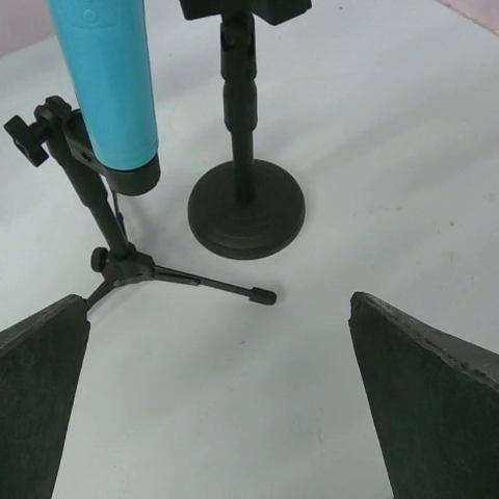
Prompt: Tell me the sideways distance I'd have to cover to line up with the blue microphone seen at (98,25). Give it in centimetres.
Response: left by 4.0 cm

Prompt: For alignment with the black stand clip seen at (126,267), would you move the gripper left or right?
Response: left

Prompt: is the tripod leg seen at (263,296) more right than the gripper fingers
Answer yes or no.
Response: yes

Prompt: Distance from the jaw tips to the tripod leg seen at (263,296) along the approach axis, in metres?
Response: 0.123 m

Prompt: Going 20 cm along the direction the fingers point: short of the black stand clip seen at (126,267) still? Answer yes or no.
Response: no

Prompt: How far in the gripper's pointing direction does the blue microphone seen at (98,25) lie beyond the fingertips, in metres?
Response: 0.071 m

